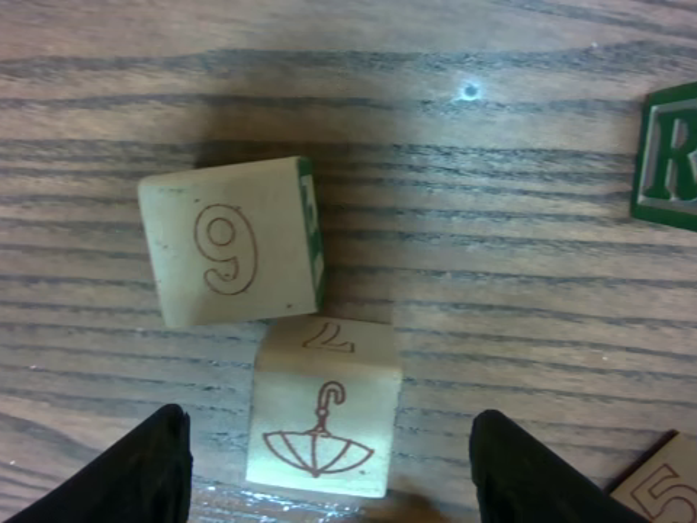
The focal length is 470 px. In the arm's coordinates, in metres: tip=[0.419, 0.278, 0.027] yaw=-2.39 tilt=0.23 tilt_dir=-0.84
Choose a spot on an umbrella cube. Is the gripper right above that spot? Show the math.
Umbrella cube: at (321, 423)
Spot straight below the gripper: (341, 427)
Offset right in the picture ≈ -0.004 m
Offset up in the picture ≈ 0.000 m
Picture right, in the arm's axes = (cos(yaw), sin(yaw)) = (cos(-2.39), sin(-2.39)) = (-0.731, -0.683)
Picture up, in the arm's axes = (-sin(yaw), cos(yaw)) = (0.683, -0.731)
Move = offset right × picture right + offset up × picture up = -0.004 × (-0.731, -0.683) + 0.000 × (0.683, -0.731) = (0.003, 0.003) m
Target = tip + move = (0.419, 0.278) + (0.003, 0.003) = (0.422, 0.281) m
Distance to move = √(0.003² + 0.003²) = 0.004 m
Lined up (within 0.02 m)? 0.004 < 0.02, so yes
